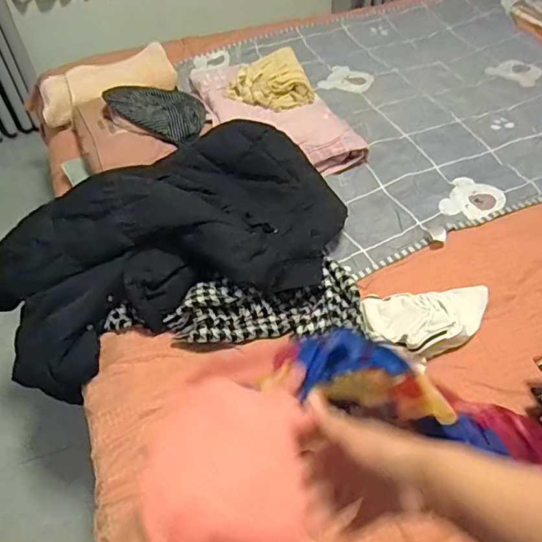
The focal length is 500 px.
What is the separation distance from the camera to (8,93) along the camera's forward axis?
7.093ft

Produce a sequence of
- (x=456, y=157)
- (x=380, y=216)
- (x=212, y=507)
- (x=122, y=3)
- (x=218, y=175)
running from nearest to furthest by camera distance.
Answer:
(x=212, y=507) < (x=218, y=175) < (x=380, y=216) < (x=456, y=157) < (x=122, y=3)

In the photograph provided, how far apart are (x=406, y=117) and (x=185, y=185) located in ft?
2.547

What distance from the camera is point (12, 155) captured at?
2.179m

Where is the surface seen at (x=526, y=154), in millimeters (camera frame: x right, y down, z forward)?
(676, -308, 1333)

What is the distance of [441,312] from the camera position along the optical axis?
93.6cm

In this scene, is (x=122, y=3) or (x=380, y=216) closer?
(x=380, y=216)

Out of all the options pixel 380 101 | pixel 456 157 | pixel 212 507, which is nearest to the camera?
pixel 212 507

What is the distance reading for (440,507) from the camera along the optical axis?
38.7cm

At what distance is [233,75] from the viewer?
1.386m

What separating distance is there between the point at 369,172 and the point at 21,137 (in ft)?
5.621

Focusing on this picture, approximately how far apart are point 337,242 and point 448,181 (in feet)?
1.180

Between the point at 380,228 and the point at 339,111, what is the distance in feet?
1.739

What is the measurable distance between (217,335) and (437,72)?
123.9cm

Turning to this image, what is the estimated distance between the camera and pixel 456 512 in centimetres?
37.9

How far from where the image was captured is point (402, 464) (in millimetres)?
402

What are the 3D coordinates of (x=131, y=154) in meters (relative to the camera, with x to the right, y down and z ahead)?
(-0.316, -0.264, 1.142)

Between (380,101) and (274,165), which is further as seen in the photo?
(380,101)

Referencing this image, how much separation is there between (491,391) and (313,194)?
0.536 metres

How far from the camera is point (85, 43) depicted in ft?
7.379

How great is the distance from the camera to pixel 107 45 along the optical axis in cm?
227.9

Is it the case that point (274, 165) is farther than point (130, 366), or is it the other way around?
point (274, 165)

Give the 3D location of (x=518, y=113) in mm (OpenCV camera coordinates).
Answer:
(742, -474, 1510)
